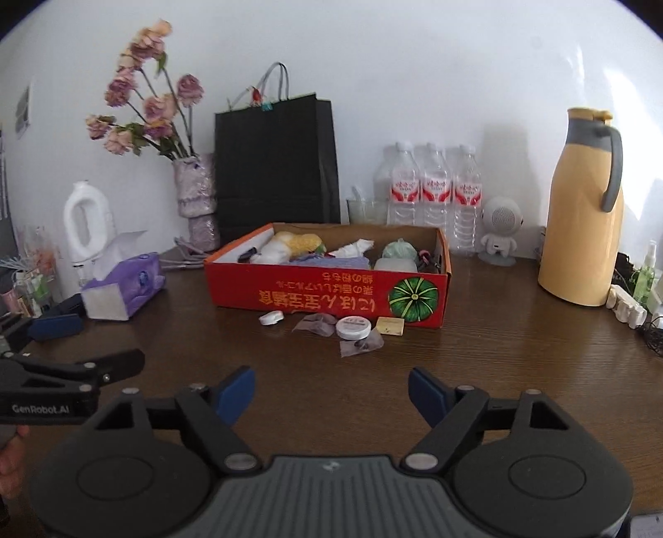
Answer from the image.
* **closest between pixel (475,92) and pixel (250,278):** pixel (250,278)
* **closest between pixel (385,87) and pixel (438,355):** pixel (438,355)
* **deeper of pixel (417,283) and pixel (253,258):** pixel (253,258)
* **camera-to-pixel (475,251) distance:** 0.588 m
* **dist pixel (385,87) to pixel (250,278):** 0.482 m
